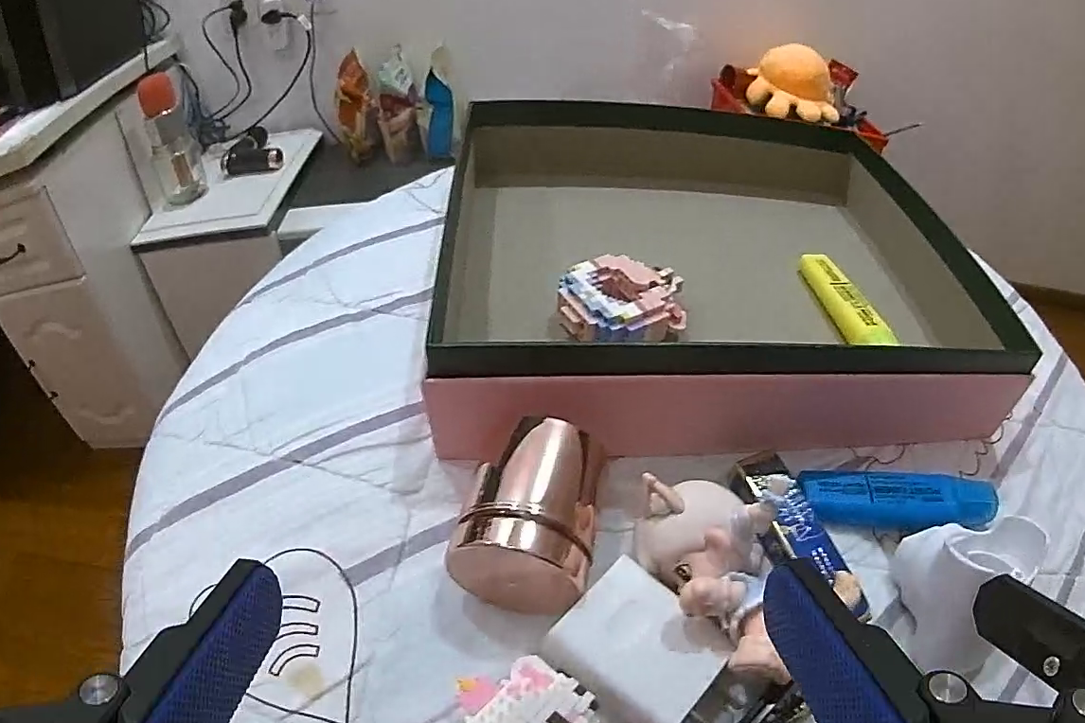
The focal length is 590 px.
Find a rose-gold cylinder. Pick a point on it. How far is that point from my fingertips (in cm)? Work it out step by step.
Where the fingertips would meet: pixel (516, 547), depth: about 13.1 cm
Rose-gold cylinder: pixel (523, 539), depth: about 16.8 cm
Ahead = object depth - fingertip depth = 16.8 - 13.1 = 3.7 cm
Right of the fingertips: about 0.2 cm
Down from the fingertips: about 0.8 cm
Total distance = sqrt(ahead^2 + right^2 + down^2) = sqrt(3.7^2 + 0.2^2 + 0.8^2) = 3.8 cm
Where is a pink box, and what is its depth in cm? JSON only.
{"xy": [712, 198], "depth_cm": 37.1}
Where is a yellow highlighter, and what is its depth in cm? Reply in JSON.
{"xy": [854, 317], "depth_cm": 26.7}
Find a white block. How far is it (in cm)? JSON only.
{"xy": [628, 642], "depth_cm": 16.4}
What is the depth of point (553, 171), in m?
0.374
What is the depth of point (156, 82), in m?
0.764
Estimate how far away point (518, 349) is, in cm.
19.6
